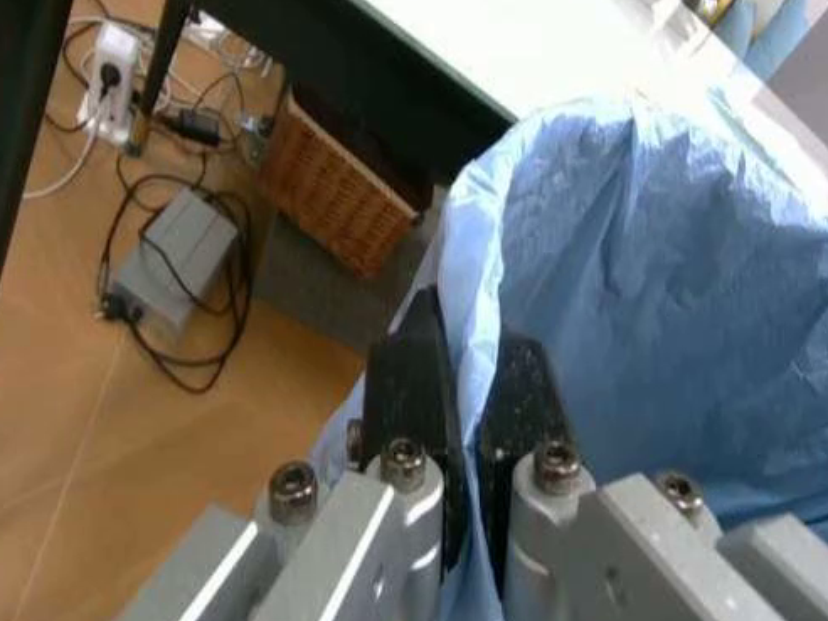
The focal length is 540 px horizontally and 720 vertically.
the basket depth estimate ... 105.4 cm
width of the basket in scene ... 17.5 cm
